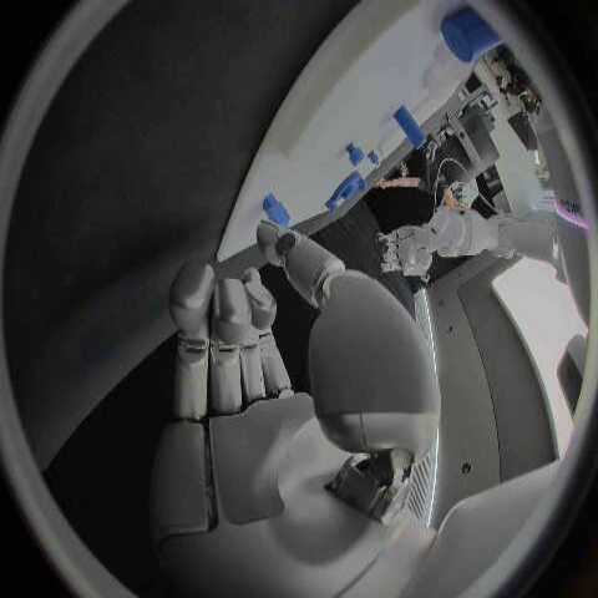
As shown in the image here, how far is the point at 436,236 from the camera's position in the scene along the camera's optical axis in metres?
0.306

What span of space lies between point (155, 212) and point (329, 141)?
11.7 cm

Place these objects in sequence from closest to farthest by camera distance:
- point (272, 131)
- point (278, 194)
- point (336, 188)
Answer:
point (272, 131)
point (278, 194)
point (336, 188)

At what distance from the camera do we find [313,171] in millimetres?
147

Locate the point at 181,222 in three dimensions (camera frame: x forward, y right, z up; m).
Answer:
(0.091, -0.074, 0.040)

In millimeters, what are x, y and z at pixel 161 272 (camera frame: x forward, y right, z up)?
(107, -105, 17)

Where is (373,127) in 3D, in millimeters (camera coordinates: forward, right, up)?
(119, 76, 132)

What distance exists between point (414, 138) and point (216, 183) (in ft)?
0.598

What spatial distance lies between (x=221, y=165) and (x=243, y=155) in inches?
0.61

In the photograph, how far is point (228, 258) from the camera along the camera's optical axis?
0.621 feet

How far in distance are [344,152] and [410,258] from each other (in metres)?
0.316

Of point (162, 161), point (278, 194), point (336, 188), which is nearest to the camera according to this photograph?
point (162, 161)

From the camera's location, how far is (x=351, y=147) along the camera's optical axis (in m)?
0.118

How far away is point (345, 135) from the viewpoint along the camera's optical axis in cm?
10.2

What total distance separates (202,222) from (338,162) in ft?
0.429

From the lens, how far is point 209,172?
0.079 meters

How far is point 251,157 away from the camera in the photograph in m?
0.093

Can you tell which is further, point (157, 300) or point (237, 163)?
point (157, 300)

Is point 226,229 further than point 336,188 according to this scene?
No

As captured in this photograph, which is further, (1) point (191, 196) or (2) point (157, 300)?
(2) point (157, 300)

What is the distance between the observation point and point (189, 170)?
0.068 meters

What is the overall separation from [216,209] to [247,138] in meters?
0.048

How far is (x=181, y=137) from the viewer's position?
0.165ft
